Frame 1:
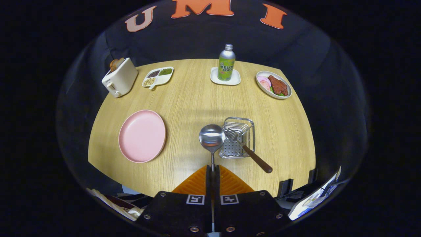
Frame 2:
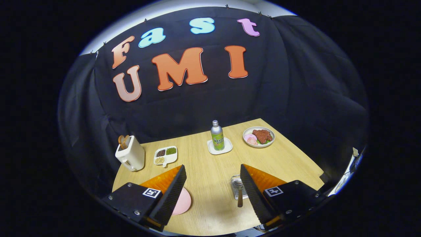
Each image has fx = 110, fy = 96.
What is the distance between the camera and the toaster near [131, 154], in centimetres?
42.0
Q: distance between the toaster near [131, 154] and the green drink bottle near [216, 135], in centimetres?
47.6
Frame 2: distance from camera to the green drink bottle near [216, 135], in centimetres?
52.1
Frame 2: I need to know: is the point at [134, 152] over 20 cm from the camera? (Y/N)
Y.
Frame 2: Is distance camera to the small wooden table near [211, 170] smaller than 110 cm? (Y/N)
Y.
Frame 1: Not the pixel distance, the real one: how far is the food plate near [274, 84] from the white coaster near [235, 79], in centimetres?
18.4
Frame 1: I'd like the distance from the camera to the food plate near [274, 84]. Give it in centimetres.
41.5
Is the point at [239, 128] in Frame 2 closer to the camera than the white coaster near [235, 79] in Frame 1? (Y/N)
N.
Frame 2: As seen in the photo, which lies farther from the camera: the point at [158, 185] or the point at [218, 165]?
point at [218, 165]
